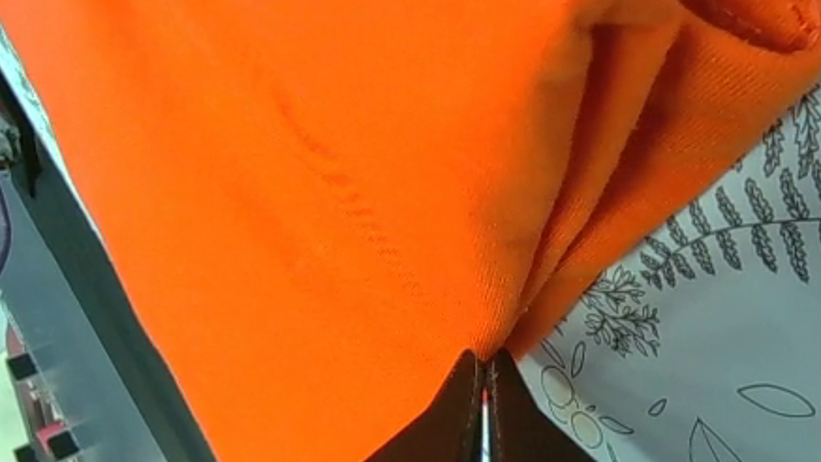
**Question:** how far forward must the claw go to be level with the fabric at x=372, y=87
(Unit: cm)
**Answer:** 3.8 cm

**Question:** Determine whether the fabric at x=372, y=87 is positioned to the right of the gripper in the frame. Return a boolean.
**Answer:** false

